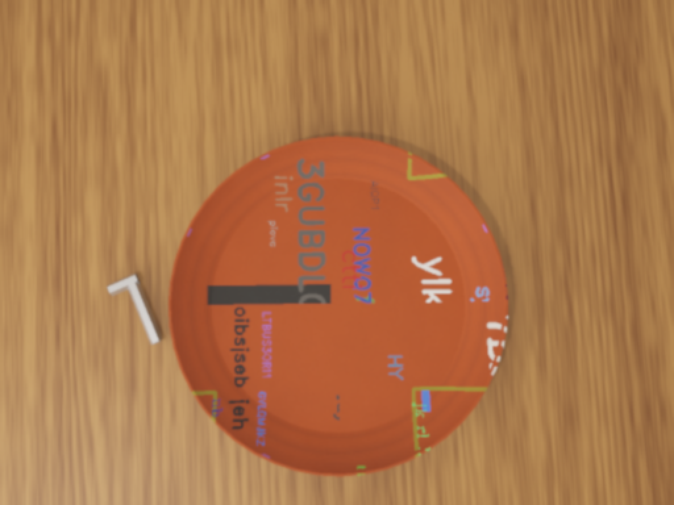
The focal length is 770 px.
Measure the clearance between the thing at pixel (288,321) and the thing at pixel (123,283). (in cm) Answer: 1.3cm
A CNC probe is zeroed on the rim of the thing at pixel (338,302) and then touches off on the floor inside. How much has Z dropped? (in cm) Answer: 1.2cm
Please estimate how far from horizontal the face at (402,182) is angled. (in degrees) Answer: 27°
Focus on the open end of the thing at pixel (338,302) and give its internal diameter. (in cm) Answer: 16.8cm
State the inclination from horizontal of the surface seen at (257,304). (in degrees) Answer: 0°
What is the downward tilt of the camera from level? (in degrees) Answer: 84°
